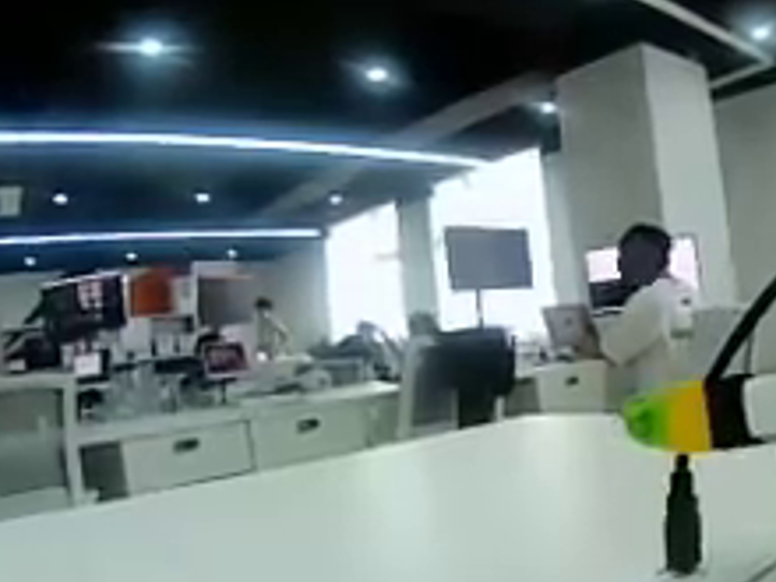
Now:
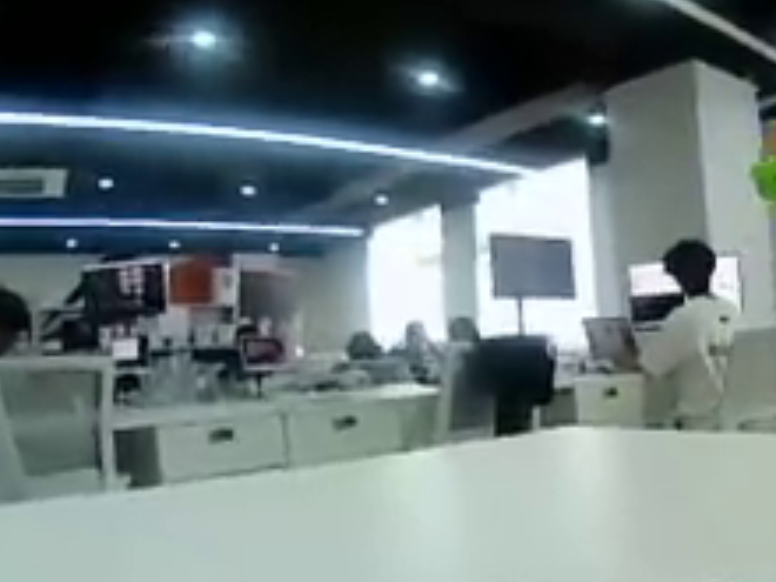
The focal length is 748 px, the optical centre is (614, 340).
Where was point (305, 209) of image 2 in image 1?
[260, 213]
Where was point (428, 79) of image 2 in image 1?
[378, 75]
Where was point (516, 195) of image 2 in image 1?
[470, 187]
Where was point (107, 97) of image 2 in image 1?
[60, 111]
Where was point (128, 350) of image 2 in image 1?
[90, 366]
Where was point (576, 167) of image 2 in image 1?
[529, 156]
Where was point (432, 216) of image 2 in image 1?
[387, 213]
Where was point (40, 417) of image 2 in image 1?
[4, 439]
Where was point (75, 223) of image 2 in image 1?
[32, 241]
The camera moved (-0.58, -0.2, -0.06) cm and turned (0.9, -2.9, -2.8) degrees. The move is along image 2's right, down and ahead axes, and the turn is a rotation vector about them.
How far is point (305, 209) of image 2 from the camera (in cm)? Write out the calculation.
In image 1: (260, 213)
Lens distortion: too large to triangulate
Depth by eye: about 594.8 cm
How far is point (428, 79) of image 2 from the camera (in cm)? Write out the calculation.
In image 1: (378, 75)
Lens distortion: too large to triangulate
Depth by eye: about 473.4 cm
